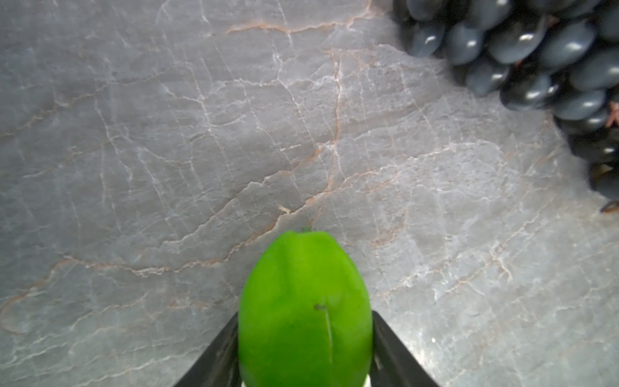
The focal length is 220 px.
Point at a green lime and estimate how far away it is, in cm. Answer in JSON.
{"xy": [304, 308], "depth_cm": 6.7}
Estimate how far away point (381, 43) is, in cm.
12.4
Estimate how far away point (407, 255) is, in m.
0.120
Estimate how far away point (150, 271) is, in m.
0.104
